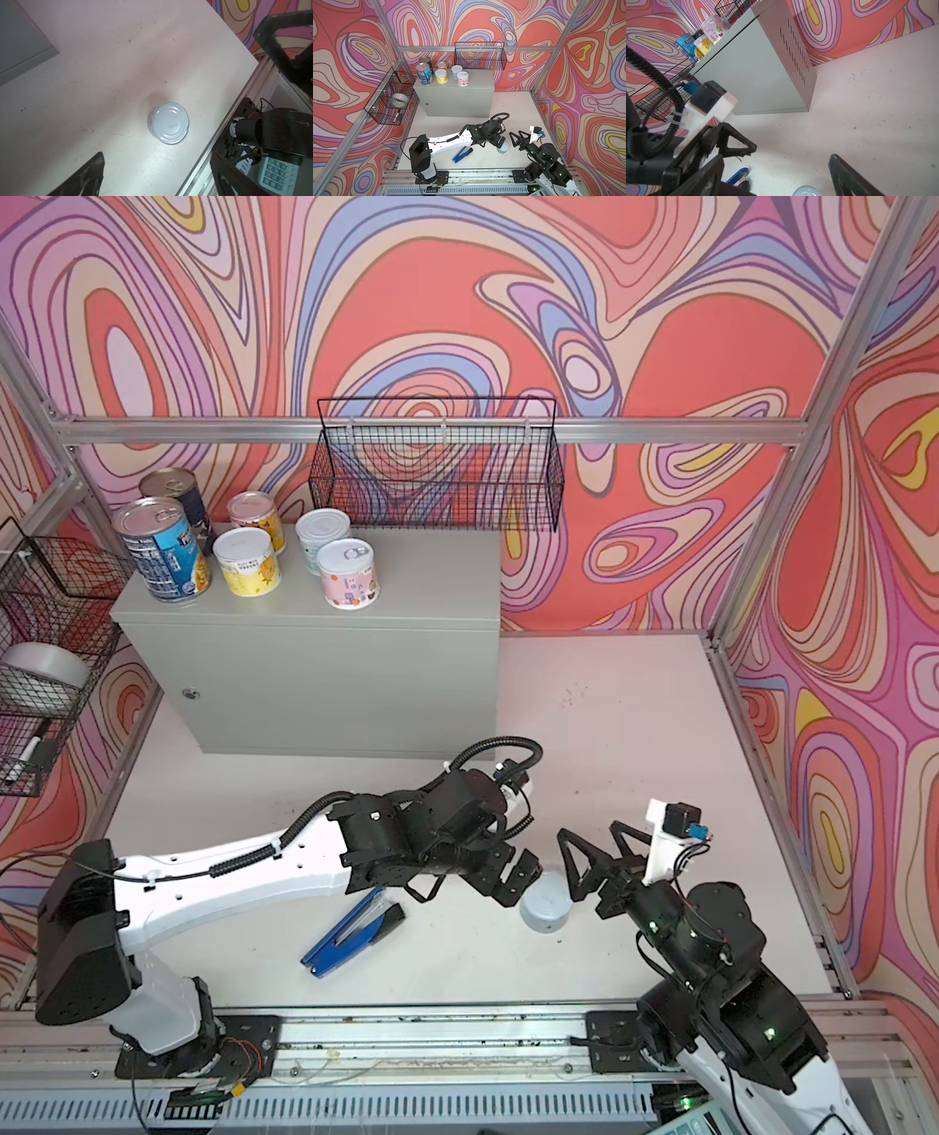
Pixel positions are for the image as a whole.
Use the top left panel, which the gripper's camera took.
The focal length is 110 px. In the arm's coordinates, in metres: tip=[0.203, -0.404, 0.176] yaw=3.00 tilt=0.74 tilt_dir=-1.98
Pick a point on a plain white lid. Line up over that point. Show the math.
Plain white lid: pixel (168, 123)
Spot straight below the gripper: (139, 138)
Offset right in the image ≈ 0.048 m
Offset up in the image ≈ 0.030 m
Image right, in the arm's axes = (cos(yaw), sin(yaw)) = (cos(3.00), sin(3.00)) = (-0.990, 0.141)
Image up, in the arm's axes = (-sin(yaw), cos(yaw)) = (-0.141, -0.990)
Move = offset right · image right + offset up · image up = 0.048 · (-0.990, 0.141) + 0.030 · (-0.141, -0.990) = (-0.052, -0.023) m
Target = tip + move = (0.203, -0.404) + (-0.052, -0.023) = (0.151, -0.427) m
Distance to move = √((-0.052)² + (-0.023)²) = 0.057 m
Lined up before the move (within 0.02 m)? 0.057 ≥ 0.02, so no
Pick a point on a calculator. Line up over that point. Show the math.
Calculator: pixel (277, 173)
Spot straight below the gripper: (139, 138)
Offset right in the image ≈ 0.366 m
Offset up in the image ≈ -0.093 m
Image right, in the arm's axes = (cos(yaw), sin(yaw)) = (cos(3.00), sin(3.00)) = (-0.990, 0.141)
Image up, in the arm's axes = (-sin(yaw), cos(yaw)) = (-0.141, -0.990)
Move = offset right · image right + offset up · image up = 0.366 · (-0.990, 0.141) + (-0.093) · (-0.141, -0.990) = (-0.349, 0.144) m
Target = tip + move = (0.203, -0.404) + (-0.349, 0.144) = (-0.146, -0.260) m
Distance to move = √((-0.349)² + 0.144²) = 0.378 m
Lined up before the move (within 0.02 m)? 0.378 ≥ 0.02, so no
